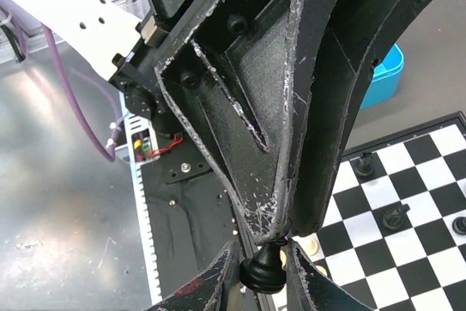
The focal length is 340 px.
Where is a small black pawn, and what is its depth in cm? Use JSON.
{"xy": [263, 275], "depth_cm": 13.4}
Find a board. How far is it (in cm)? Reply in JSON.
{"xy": [420, 271], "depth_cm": 37.0}
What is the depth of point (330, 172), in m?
0.142
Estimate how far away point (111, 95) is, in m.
0.549
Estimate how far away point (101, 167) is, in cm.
50.2
